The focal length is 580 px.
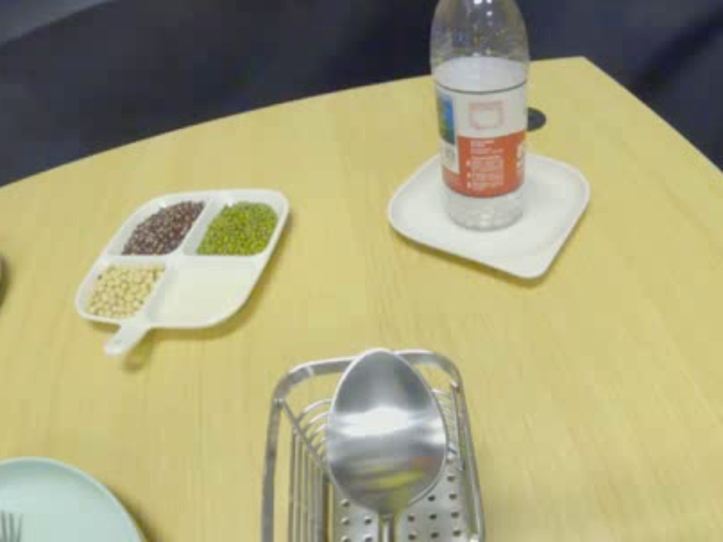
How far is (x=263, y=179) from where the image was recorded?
540mm

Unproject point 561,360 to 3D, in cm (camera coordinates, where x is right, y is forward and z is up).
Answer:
(11.4, 31.2, -5.8)

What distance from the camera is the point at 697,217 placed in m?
0.388

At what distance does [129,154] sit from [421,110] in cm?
35.3

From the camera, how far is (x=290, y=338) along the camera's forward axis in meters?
0.369

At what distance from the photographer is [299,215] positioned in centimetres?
48.2

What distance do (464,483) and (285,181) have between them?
36.9 centimetres

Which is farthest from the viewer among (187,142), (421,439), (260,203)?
(187,142)

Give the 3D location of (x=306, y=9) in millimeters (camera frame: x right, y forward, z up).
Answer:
(-81, 713, 412)

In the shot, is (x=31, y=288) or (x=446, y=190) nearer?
(x=446, y=190)

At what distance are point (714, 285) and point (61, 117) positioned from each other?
0.835 m

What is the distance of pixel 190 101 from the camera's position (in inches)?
30.43

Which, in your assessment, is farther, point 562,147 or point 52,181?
point 52,181

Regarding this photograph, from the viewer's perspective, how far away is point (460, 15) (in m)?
0.304

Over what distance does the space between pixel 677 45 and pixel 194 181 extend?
0.720 metres

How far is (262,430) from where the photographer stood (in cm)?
31.3

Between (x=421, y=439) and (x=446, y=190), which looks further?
(x=446, y=190)

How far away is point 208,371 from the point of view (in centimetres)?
35.9

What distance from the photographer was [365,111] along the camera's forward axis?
62.0 cm

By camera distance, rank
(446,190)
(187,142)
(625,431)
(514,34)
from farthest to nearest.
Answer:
(187,142)
(446,190)
(514,34)
(625,431)

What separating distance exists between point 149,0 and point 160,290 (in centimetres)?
52.3

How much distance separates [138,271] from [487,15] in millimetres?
330

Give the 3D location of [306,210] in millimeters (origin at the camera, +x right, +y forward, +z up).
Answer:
(-46, 485, 59)
